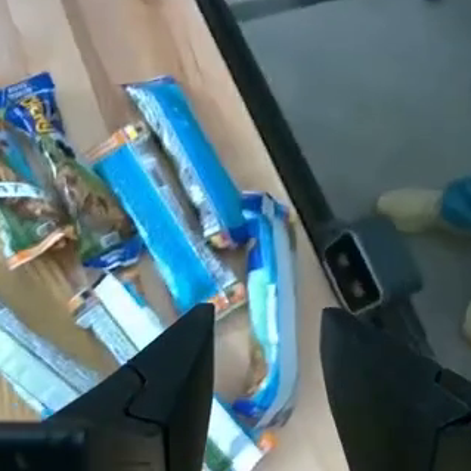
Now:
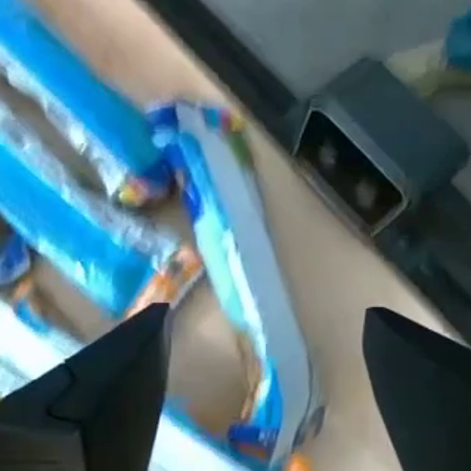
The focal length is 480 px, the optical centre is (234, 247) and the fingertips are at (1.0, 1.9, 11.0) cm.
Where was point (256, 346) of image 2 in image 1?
[268, 355]
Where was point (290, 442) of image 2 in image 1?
[267, 421]
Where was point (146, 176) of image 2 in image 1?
[231, 233]
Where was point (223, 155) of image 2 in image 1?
[281, 237]
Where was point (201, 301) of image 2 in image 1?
[239, 320]
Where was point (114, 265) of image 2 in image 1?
[194, 279]
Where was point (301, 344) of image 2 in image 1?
[296, 364]
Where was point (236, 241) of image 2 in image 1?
[276, 291]
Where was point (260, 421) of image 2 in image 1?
[257, 399]
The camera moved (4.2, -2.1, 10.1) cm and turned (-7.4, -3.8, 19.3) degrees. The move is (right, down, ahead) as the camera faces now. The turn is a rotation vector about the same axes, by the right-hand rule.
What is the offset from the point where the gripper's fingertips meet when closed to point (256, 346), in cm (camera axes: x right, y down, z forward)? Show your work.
In image 1: (268, 355)
Lens distortion: small
Corrected for the turn = (268, 355) rotated by (7.4, 3.8, -19.3) degrees = (322, 271)
Disparity in y = 271 - 346 = -75 px
Pixels from centre = 271 - 247 = 24 px
Depth = (focal length · move down - pixels from centre · move ahead) / disparity = (480 · (-2.1) - 24 · 10.1) / (-75) = (-1008 - 242.4) / (-75) = -1250.4 / (-75) = 16.7 cm
Right of the camera = (x - centre x) · depth / focal length = (256 - 234) · 16.7 / 480 = 0.8 cm
Down from the camera = (y - centre y) · depth / focal length = (346 - 247) · 16.7 / 480 = 3.4 cm
Offset = (right, down, depth) - fingertips = (0.8, 3.4, 16.7) - (1.0, 1.9, 11.0) = (-0.2, 1.5, 5.7) cm
Between the fingers? no
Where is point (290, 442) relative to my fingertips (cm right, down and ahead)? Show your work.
In image 1: (267, 421)
Lens distortion: small
Corrected for the turn = (267, 421) rotated by (7.4, 3.8, -19.3) degrees = (341, 331)
Disparity in y = 331 - 442 = -111 px
Pixels from centre = 331 - 247 = 84 px
Depth = (focal length · move down - pixels from centre · move ahead) / disparity = (480 · (-2.1) - 84 · 10.1) / (-111) = (-1008 - 848.4) / (-111) = -1856.4 / (-111) = 16.7 cm
Right of the camera = (x - centre x) · depth / focal length = (290 - 234) · 16.7 / 480 = 1.9 cm
Down from the camera = (y - centre y) · depth / focal length = (442 - 247) · 16.7 / 480 = 6.8 cm
Offset = (right, down, depth) - fingertips = (1.9, 6.8, 16.7) - (1.0, 1.9, 11.0) = (0.9, 4.9, 5.7) cm
Between the fingers? no
